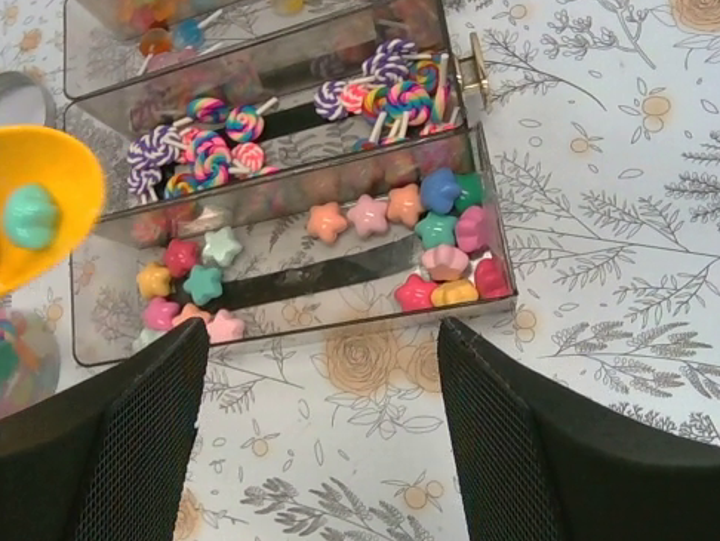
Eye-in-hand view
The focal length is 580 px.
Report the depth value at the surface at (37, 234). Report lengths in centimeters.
Approx. 19.3 centimetres
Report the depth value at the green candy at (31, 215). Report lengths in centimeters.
Approx. 19.2 centimetres
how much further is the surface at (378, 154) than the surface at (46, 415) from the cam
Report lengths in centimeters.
Approx. 19.7 centimetres
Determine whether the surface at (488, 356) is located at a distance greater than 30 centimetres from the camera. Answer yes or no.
No
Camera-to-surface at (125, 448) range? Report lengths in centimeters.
Approx. 8.8 centimetres
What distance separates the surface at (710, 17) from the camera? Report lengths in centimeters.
Approx. 30.9 centimetres
